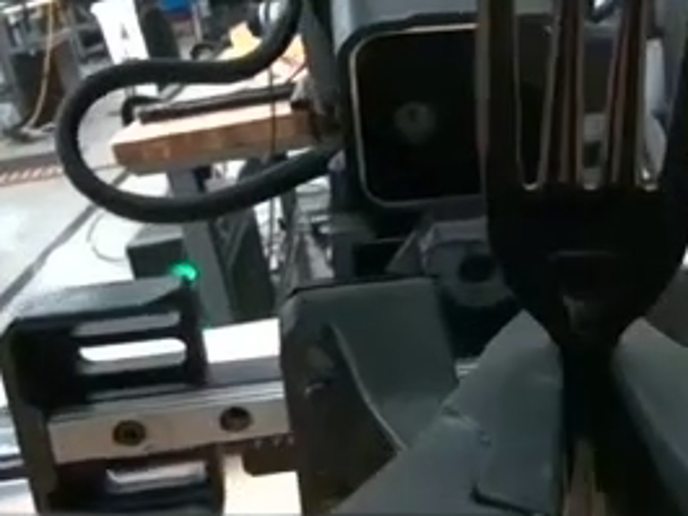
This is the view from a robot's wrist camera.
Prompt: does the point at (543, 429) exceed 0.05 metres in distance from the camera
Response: yep

